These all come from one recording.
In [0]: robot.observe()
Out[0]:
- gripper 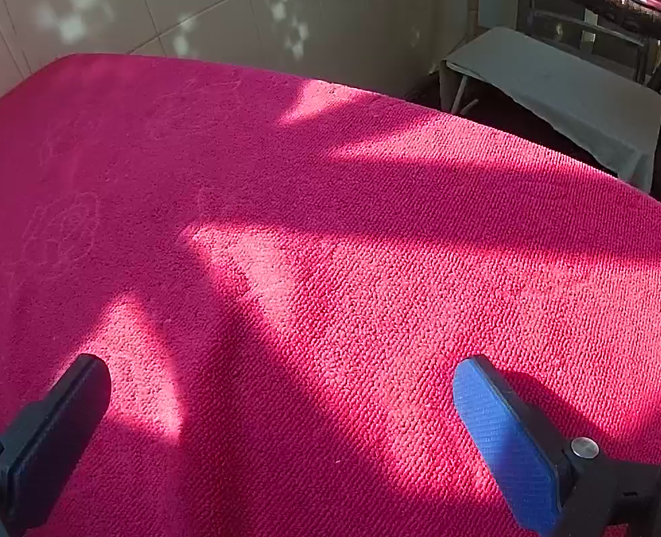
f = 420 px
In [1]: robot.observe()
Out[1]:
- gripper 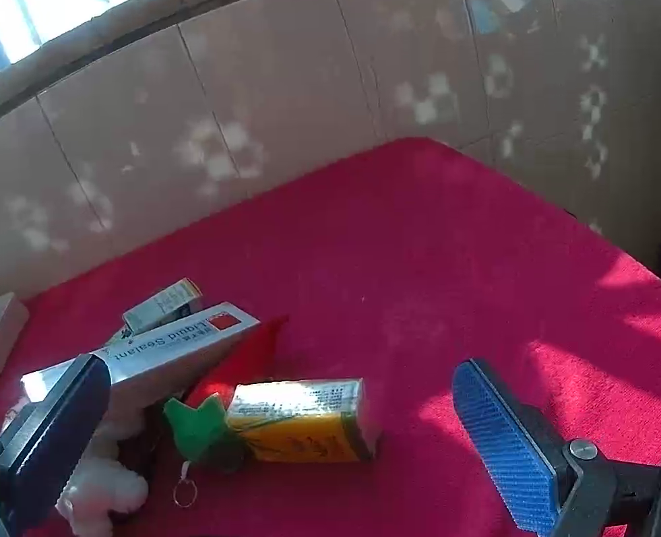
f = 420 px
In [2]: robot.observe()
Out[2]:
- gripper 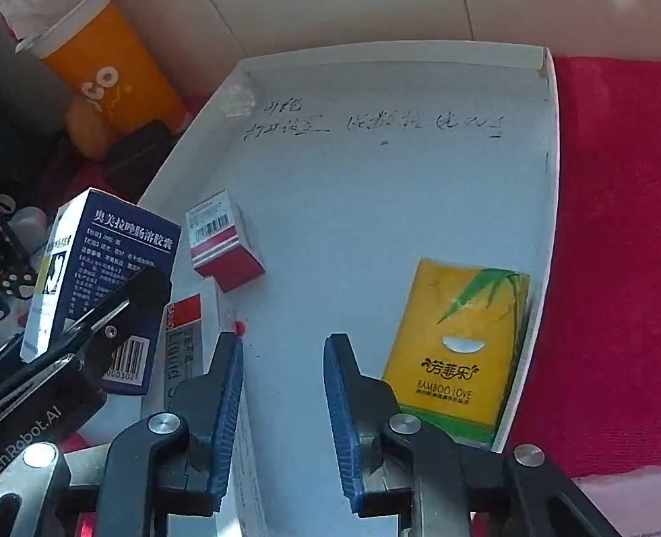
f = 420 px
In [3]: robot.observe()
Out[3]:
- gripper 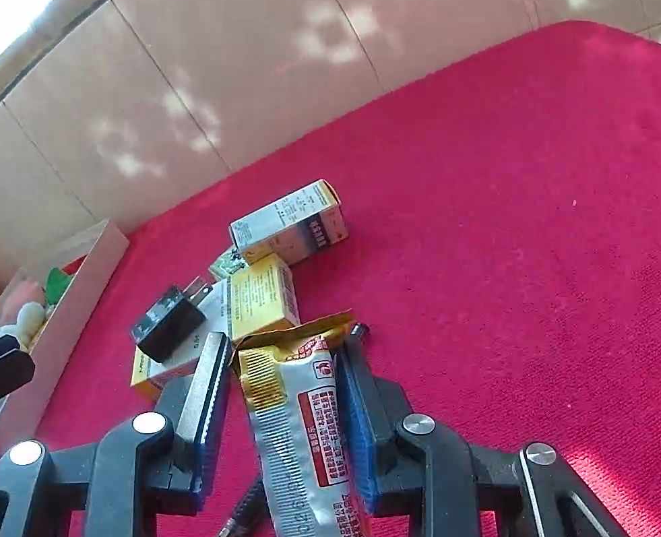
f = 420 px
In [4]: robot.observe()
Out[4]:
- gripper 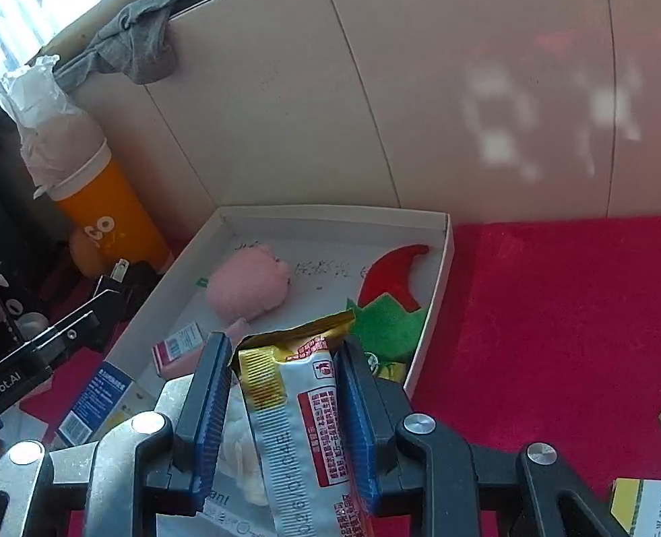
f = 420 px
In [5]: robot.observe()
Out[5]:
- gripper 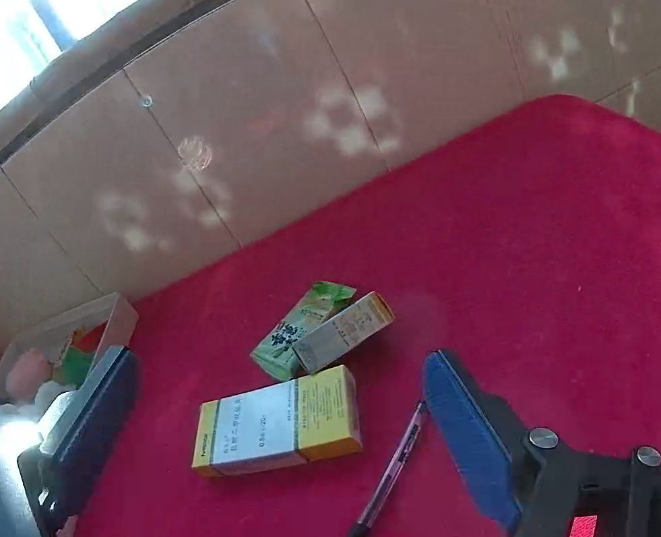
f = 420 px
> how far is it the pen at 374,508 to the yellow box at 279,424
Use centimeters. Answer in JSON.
{"estimate_cm": 8}
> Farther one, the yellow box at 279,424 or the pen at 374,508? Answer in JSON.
{"estimate": "yellow box"}
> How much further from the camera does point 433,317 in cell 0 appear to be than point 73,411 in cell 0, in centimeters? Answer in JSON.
{"estimate_cm": 6}
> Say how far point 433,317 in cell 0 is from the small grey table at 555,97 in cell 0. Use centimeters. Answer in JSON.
{"estimate_cm": 97}
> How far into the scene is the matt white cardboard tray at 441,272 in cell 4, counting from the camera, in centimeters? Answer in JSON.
{"estimate_cm": 29}
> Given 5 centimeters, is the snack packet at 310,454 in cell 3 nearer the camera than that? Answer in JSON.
{"estimate": false}
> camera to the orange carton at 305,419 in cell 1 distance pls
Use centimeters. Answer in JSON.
{"estimate_cm": 20}
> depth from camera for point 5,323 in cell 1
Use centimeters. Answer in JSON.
{"estimate_cm": 41}
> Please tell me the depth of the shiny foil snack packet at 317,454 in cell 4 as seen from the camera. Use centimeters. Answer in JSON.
{"estimate_cm": 9}
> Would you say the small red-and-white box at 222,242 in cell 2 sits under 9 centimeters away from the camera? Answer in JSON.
{"estimate": false}
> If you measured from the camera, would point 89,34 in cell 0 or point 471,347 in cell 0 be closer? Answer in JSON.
{"estimate": "point 471,347 in cell 0"}
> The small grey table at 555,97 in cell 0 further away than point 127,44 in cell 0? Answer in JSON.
{"estimate": true}
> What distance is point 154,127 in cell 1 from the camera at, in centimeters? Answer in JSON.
{"estimate_cm": 46}
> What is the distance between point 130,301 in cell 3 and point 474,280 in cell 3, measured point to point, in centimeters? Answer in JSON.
{"estimate_cm": 31}
